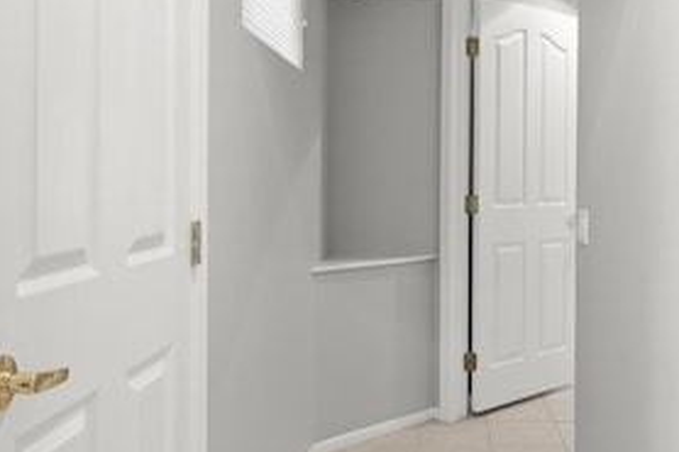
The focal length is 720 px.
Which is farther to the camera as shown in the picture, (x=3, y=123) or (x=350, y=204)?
(x=350, y=204)

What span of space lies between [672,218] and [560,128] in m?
2.50

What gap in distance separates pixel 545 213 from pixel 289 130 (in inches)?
68.9

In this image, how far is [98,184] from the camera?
1.29m

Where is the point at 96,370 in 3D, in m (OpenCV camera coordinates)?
(-0.40, 0.24, 1.31)

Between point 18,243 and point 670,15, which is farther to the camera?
point 670,15

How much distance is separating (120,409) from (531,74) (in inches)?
119

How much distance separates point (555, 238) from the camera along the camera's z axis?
3.98 meters

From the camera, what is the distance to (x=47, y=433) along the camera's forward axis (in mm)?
1173

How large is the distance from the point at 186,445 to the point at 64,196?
78cm

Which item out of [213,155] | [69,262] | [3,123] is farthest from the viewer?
[213,155]

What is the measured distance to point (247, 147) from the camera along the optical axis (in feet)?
7.25

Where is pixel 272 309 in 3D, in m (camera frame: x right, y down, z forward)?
(-0.21, 0.28, 2.57)

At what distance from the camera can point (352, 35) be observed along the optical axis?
12.4 ft

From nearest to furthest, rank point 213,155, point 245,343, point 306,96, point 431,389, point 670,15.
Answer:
point 670,15
point 213,155
point 245,343
point 306,96
point 431,389

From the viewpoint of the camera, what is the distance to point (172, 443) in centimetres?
168

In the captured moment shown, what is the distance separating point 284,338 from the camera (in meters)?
2.77

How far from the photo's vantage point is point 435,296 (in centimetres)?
373

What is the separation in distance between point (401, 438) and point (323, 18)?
2.09 metres

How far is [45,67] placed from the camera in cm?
111

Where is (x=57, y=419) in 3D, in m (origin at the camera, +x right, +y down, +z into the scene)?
(-0.42, 0.29, 1.20)

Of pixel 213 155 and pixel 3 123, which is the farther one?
pixel 213 155

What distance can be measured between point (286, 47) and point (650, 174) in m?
1.50
